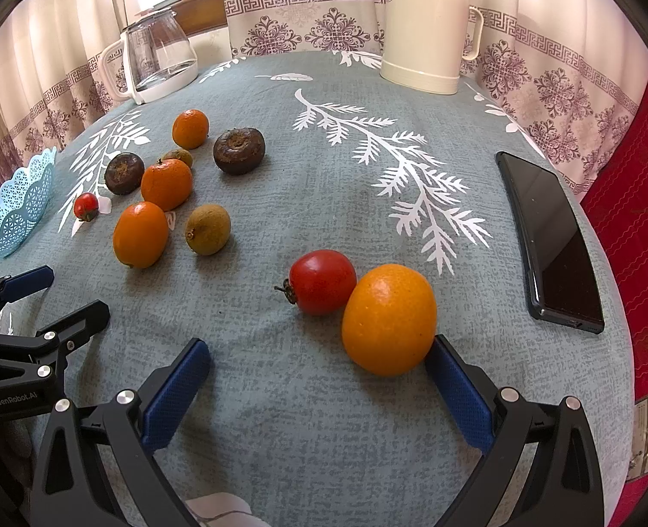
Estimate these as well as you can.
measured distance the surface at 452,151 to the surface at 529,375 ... 0.185 metres.
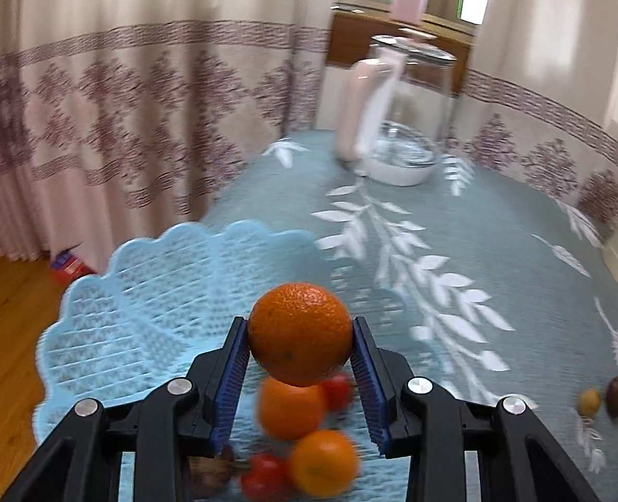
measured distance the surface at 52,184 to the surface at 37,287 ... 0.482 metres.
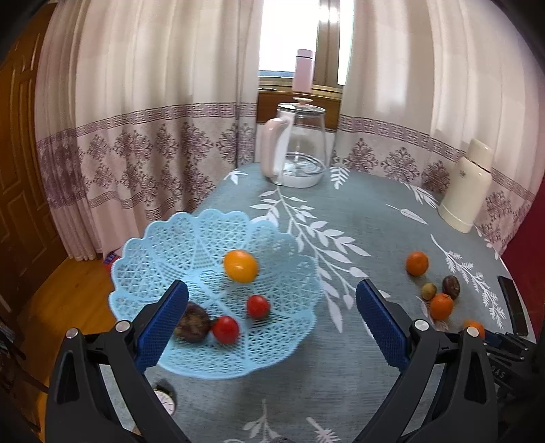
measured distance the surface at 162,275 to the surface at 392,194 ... 0.549 metres.
